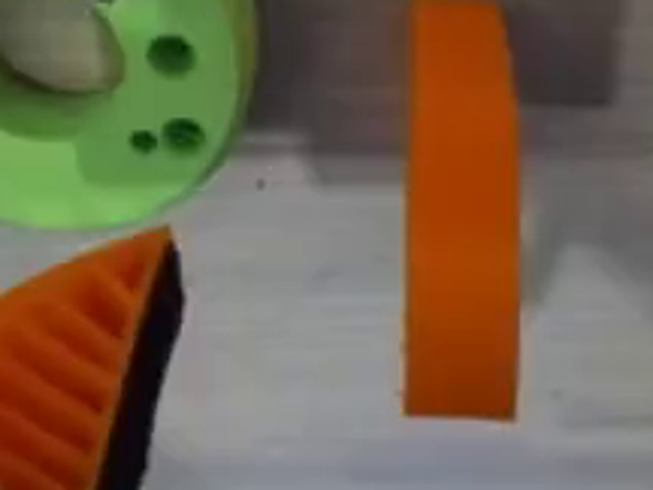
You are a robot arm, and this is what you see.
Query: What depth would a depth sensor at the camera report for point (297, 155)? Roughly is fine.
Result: It's roughly 0.26 meters from the lens.
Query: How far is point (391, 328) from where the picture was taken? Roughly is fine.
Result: 0.29 meters, roughly.
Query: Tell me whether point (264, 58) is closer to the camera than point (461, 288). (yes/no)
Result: No
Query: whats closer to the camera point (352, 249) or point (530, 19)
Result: Point (530, 19) is closer to the camera.
